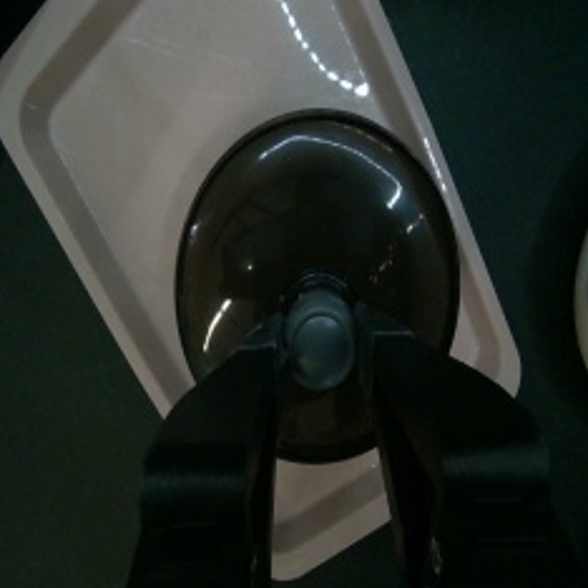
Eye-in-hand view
camera range to the spot at [363, 561] = 21.6 centimeters.
estimated depth of the spot at [89, 159] = 15.8 centimeters.
the spot at [528, 147] z distance from camera = 16.2 centimeters.
3D dist the spot at [89, 159] to the spot at [224, 139] = 5.5 centimeters.
more distant of the spot at [516, 325] / the spot at [513, 26] = The spot at [516, 325].
the spot at [109, 207] camera range = 16.2 centimeters.
camera range to the spot at [224, 139] = 15.8 centimeters.
